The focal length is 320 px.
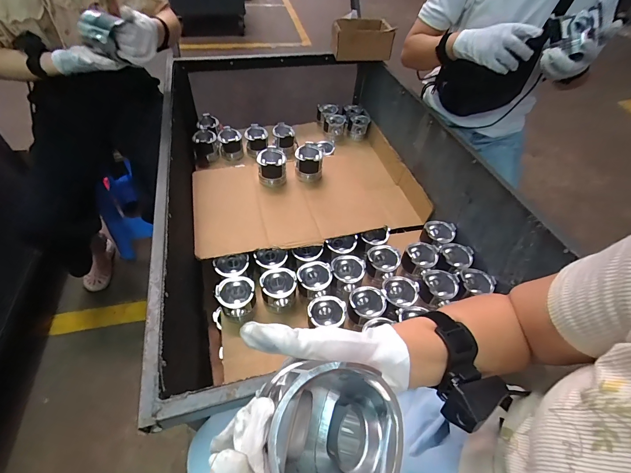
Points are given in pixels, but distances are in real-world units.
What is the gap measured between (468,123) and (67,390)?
5.011 ft

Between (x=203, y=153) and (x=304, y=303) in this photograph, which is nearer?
(x=304, y=303)

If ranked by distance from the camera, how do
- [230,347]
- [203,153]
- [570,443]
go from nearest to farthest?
[570,443]
[230,347]
[203,153]

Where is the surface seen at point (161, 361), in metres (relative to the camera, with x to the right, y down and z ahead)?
(-0.203, 0.166, 0.416)

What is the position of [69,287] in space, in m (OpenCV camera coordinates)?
(-0.907, 0.189, 1.165)

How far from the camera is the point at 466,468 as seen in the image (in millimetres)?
332

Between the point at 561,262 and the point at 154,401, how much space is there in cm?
71.4

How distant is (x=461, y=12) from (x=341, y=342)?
101.3cm

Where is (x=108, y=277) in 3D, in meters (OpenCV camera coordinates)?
(-0.823, 0.162, 1.250)

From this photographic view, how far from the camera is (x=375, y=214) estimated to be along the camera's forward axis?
105.4 centimetres

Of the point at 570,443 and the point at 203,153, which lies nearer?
the point at 570,443

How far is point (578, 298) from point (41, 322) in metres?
1.479

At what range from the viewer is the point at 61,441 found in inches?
35.44

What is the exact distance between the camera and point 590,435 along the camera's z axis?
0.685ft

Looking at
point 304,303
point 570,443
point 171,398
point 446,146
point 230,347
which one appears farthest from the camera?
point 446,146

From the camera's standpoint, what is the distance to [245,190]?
0.921 metres

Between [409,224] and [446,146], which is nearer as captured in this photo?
[446,146]

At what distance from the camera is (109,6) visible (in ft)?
2.671

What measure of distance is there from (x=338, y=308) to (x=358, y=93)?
101.2 cm

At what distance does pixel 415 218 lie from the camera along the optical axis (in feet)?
3.456

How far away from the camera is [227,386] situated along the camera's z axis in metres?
0.396

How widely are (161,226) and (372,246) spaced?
0.511 meters

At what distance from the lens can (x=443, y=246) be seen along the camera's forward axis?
0.865 meters
